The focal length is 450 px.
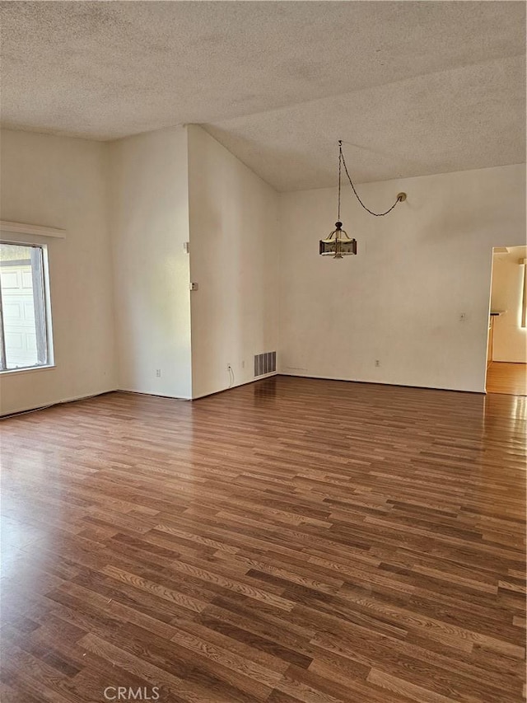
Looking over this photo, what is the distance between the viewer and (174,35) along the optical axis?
341 cm

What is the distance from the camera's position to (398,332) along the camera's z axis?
705 centimetres

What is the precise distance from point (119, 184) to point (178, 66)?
2.63 m

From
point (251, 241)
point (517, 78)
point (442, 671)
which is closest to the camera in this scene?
point (442, 671)

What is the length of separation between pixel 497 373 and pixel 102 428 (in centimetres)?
684

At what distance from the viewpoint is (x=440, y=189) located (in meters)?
6.58

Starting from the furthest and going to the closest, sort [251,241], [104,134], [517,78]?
1. [251,241]
2. [104,134]
3. [517,78]

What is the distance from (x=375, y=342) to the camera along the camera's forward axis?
23.8ft

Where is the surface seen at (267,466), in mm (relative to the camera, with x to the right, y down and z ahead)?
(30, 930, 3602)

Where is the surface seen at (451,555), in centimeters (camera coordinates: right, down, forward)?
(100, 108, 237)

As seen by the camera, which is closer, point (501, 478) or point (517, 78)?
point (501, 478)

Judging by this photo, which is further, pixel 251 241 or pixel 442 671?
pixel 251 241

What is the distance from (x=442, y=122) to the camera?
529 centimetres

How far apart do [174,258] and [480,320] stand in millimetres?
4421

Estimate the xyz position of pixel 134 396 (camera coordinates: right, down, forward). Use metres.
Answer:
(-1.81, 0.63, 6.29)

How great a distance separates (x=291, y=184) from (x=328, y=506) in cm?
588

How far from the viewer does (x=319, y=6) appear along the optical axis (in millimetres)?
3113

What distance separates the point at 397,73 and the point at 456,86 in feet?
2.40

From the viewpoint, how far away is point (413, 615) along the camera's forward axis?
191cm

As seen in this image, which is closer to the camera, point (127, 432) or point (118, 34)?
point (118, 34)

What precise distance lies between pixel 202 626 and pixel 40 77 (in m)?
4.40

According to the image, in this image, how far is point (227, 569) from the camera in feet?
7.36

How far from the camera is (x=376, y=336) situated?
7227 millimetres
